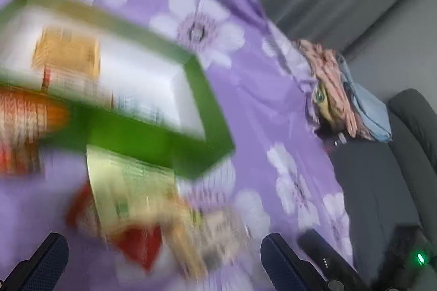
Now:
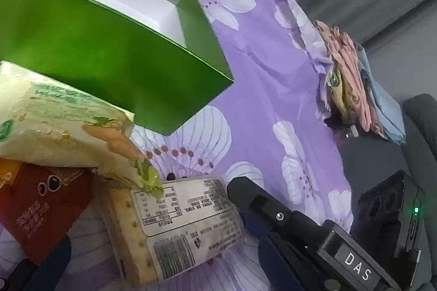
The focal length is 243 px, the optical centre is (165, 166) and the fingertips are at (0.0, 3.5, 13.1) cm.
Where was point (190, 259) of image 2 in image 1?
[220, 261]
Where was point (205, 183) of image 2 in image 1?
[223, 213]
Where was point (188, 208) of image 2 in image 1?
[215, 231]
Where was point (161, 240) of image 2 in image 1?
[204, 253]
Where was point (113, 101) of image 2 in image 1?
[158, 163]
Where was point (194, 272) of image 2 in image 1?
[223, 270]
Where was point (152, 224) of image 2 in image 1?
[199, 245]
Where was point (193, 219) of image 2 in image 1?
[219, 238]
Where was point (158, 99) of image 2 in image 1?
[186, 160]
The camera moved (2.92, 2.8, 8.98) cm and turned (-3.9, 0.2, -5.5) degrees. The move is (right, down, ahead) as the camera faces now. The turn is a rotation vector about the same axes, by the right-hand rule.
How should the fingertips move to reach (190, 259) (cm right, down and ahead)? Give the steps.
Match in image 1: (220, 261)
Lens distortion: too large to triangulate
Depth ≈ 12.9 cm
Right of the camera ≈ 1.4 cm
Down from the camera ≈ 5.3 cm
From the fingertips = (right, down, depth) - fingertips = (1.4, 5.3, 12.9) - (0.0, 3.5, 13.1) = (1.4, 1.8, -0.2) cm
Between the fingers? maybe
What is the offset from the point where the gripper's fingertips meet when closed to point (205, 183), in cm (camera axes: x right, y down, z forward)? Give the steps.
Match in image 1: (223, 213)
Lens distortion: too large to triangulate
Depth ≈ 16.7 cm
Right of the camera = (x - centre x) * depth / focal length = (205 - 165) * 16.7 / 243 = 2.7 cm
Down from the camera = (y - centre y) * depth / focal length = (183 - 166) * 16.7 / 243 = 1.2 cm
From the fingertips = (right, down, depth) - fingertips = (2.7, 1.2, 16.7) - (0.0, 3.5, 13.1) = (2.7, -2.3, 3.6) cm
Between the fingers? no
